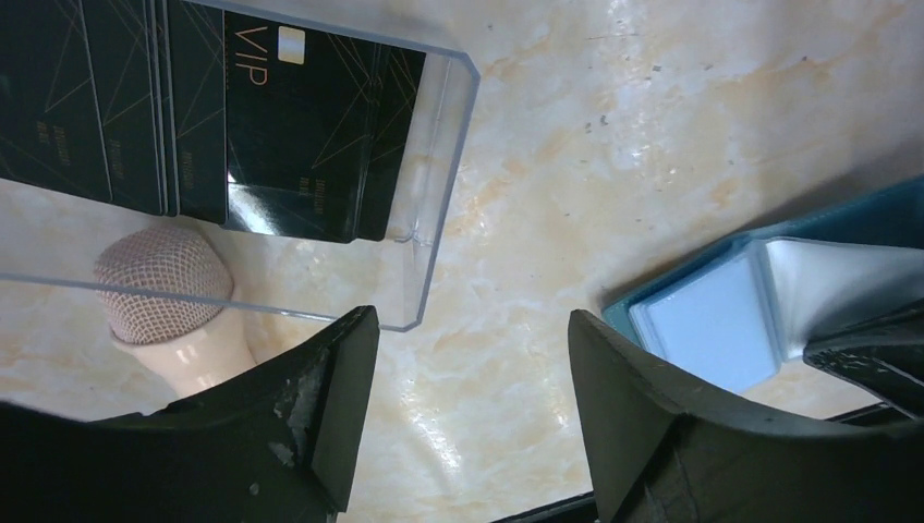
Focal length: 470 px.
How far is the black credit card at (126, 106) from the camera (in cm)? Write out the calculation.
Physical span ≈ 2.0 cm
Edges: (100, 110), (155, 103)
Span in the image = √((155 − 100)² + (110 − 103)²) = 55 px
Depth = focal length × physical span / span in the image = 470 × 2.0 / 55 = 17.1 cm
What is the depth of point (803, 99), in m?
0.203
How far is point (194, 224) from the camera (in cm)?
20.5
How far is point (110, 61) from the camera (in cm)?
15.6
